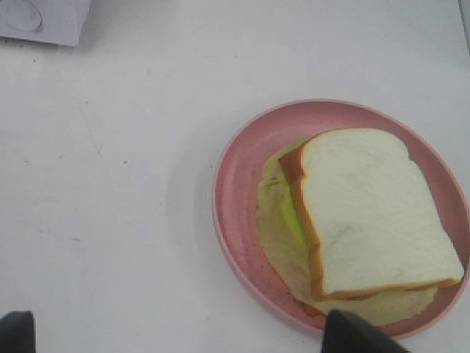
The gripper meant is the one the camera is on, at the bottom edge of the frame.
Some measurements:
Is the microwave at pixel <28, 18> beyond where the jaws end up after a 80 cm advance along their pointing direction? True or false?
false
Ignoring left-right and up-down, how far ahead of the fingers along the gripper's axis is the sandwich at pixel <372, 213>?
23.9 cm
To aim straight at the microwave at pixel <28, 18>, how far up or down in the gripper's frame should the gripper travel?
8.0 cm up
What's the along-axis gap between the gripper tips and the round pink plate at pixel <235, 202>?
27.9 cm
